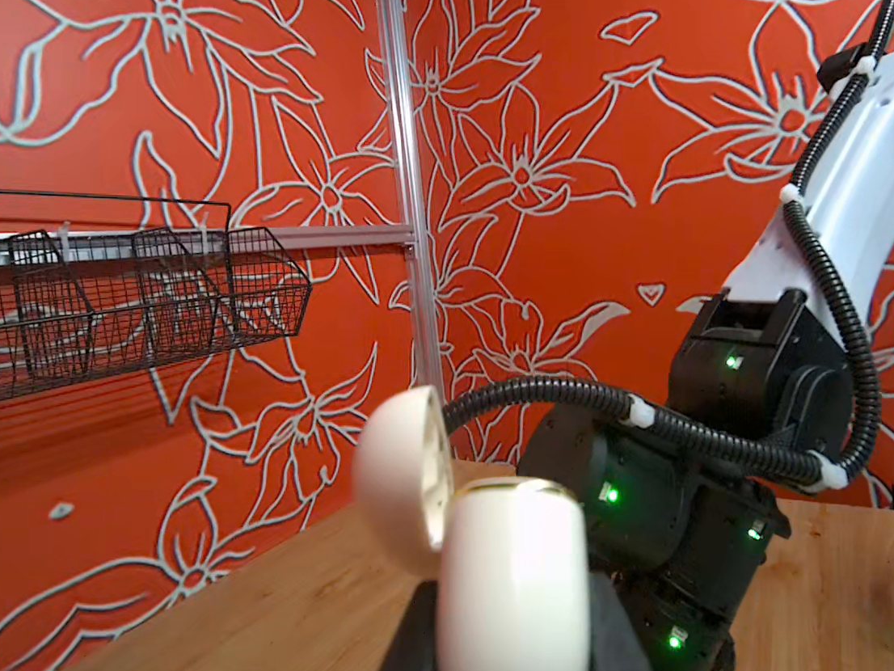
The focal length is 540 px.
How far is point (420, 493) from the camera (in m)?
0.085
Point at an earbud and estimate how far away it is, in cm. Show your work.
Location: (512, 612)
Edge pixels: (436, 626), (588, 626)
Span in pixels = 588 - 436 = 152 px
True span: about 2.0 cm
Distance from the camera = focal length * true span / span in pixels = 540 * 2.0 / 152 = 7.1 cm
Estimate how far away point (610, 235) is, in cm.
85.6
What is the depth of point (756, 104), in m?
0.730
